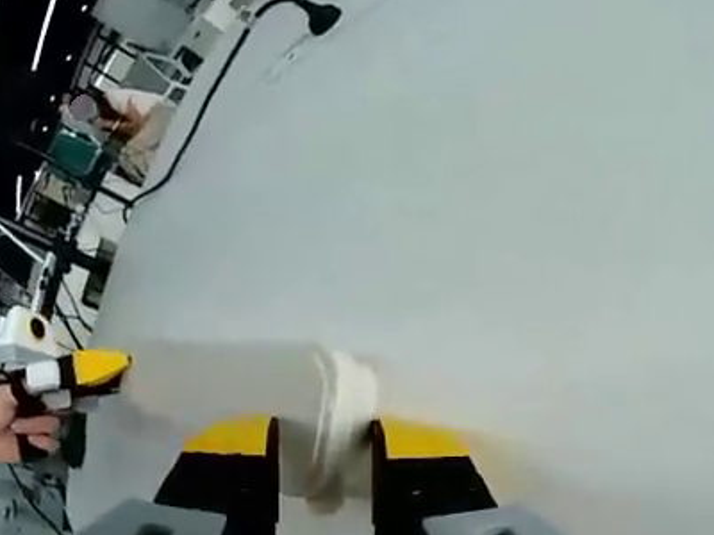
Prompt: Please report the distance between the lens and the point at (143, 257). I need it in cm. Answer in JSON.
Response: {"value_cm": 44.0}

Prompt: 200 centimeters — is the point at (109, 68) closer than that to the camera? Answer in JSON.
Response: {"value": false}

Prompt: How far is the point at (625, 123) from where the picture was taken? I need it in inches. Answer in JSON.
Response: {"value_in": 4.2}

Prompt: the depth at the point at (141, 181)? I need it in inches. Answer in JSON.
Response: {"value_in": 75.8}

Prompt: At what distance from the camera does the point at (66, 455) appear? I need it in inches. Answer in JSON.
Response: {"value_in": 14.2}

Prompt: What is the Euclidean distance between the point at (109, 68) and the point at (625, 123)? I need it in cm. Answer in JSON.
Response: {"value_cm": 672.5}

